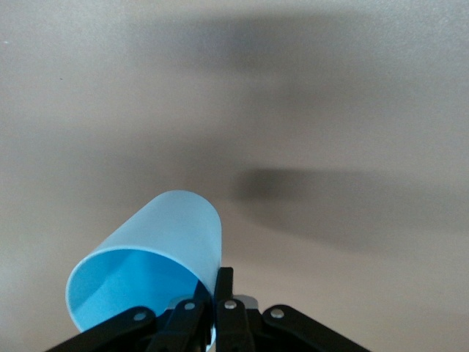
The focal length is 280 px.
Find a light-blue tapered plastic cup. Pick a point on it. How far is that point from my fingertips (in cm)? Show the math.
Where the fingertips would meet: at (217, 280), depth ≈ 16.4 cm
Light-blue tapered plastic cup: at (150, 264), depth ≈ 20.5 cm
Ahead = object depth - fingertip depth = 20.5 - 16.4 = 4.1 cm
Right of the fingertips ≈ -5.1 cm
Down from the fingertips ≈ 0.3 cm
Distance = sqrt(ahead^2 + right^2 + down^2) = sqrt(4.1^2 + (-5.1)^2 + 0.3^2) = 6.6 cm
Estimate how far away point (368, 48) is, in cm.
17.6
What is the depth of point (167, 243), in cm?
13.6
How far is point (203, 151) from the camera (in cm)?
24.6
